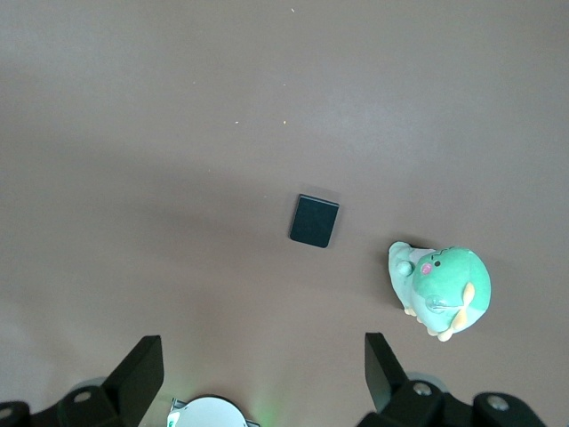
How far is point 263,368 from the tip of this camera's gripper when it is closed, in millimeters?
583

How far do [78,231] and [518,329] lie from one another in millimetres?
856

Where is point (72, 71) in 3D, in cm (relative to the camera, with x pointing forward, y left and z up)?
(59.7, 37.5, 25.1)

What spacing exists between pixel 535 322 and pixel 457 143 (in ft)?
1.22

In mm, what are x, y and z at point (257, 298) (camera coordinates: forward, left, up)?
(660, 56, -160)

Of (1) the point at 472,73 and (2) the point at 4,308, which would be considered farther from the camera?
(2) the point at 4,308

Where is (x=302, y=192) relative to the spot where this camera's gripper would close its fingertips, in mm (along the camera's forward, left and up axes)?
(452, -40, 100)

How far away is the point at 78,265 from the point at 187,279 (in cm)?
21.8

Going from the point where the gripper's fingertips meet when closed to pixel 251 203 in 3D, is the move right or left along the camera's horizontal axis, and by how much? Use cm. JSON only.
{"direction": "left", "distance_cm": 5.3}

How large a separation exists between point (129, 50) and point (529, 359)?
3.038 ft

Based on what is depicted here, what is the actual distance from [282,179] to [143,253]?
0.30m

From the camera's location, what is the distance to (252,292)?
2.160ft

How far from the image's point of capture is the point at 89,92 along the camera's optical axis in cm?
60.3

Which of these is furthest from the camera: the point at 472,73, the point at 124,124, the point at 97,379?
the point at 97,379

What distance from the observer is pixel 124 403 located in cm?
11.5

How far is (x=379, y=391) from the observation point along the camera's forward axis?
0.13m

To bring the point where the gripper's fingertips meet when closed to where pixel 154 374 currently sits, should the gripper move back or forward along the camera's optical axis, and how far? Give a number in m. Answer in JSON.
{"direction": "back", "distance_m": 0.024}

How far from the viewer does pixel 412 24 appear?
0.55m

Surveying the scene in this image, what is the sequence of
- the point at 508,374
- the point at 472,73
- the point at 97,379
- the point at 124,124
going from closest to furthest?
the point at 472,73 → the point at 124,124 → the point at 508,374 → the point at 97,379

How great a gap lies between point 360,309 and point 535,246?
0.33m

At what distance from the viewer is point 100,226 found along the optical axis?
2.134 ft

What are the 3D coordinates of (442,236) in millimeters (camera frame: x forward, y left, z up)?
(615, -279, -38)

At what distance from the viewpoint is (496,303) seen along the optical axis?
0.63 meters

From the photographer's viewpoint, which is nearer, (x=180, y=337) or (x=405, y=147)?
(x=405, y=147)

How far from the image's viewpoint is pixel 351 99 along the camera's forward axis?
1.903ft

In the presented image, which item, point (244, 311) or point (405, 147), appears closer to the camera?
point (405, 147)

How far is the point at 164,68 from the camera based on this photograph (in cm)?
58.8
